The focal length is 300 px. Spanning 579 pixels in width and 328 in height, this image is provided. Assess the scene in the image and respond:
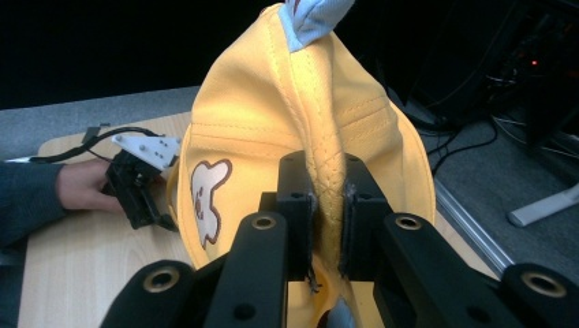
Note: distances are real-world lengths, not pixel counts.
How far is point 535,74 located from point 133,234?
1995 millimetres

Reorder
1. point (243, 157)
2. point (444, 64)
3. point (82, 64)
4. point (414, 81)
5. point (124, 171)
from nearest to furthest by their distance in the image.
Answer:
point (243, 157)
point (124, 171)
point (82, 64)
point (444, 64)
point (414, 81)

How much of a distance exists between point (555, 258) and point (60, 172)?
1600 millimetres

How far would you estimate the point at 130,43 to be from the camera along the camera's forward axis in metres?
1.25

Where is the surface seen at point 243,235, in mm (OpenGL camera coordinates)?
(-10, -16, -68)

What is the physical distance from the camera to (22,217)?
14.62 inches

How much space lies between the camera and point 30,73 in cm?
121.8

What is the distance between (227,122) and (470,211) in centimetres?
143.5

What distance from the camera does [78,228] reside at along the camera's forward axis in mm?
428

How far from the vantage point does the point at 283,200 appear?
3.10 inches

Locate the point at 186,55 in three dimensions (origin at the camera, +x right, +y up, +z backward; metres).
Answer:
(-0.471, 0.506, -1.367)

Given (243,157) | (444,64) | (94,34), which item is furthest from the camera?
(444,64)

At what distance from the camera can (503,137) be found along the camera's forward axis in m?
1.66

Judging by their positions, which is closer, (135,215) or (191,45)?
(135,215)

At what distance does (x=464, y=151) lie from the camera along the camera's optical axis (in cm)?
155.2

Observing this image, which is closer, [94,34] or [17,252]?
[17,252]

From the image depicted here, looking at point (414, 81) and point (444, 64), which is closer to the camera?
point (444, 64)

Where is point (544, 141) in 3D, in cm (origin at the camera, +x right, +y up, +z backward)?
(118.2, 10.8, -135.7)

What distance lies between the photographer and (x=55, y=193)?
1.244ft

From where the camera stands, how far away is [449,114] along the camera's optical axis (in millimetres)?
1553

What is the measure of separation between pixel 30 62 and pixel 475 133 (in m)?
2.16

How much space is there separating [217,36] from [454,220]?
1.32m

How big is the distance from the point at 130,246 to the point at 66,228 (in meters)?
0.10
